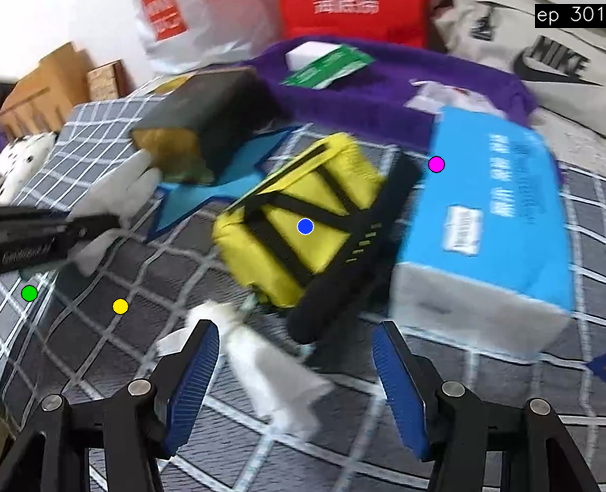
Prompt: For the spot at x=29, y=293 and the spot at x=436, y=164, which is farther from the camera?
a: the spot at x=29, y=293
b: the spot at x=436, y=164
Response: a

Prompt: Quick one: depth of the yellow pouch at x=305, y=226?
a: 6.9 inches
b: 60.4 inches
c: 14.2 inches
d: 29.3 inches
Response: a

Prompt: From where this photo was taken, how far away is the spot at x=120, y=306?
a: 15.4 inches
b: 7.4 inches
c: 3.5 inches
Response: b

